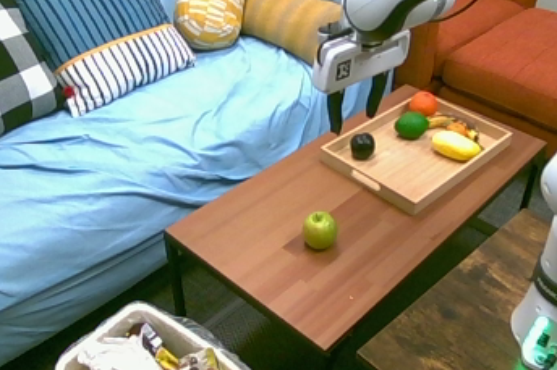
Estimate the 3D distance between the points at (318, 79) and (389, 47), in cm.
15.2
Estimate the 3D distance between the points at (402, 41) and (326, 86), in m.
0.179
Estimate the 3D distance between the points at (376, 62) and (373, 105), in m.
0.101
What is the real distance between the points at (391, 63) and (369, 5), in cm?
26.4
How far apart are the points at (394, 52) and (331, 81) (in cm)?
15.1
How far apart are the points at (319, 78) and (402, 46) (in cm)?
18.2
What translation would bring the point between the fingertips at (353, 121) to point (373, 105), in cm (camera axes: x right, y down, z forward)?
3.5, -2.9, 0.8
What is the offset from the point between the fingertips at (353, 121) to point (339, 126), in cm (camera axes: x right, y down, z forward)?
-2.9, 1.0, -4.0
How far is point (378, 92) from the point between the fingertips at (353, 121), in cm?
6.6
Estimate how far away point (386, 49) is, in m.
1.082
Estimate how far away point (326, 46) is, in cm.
99.2
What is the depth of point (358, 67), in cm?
104.8
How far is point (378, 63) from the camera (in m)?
1.080
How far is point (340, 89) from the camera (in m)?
1.055
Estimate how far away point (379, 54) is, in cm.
107.1
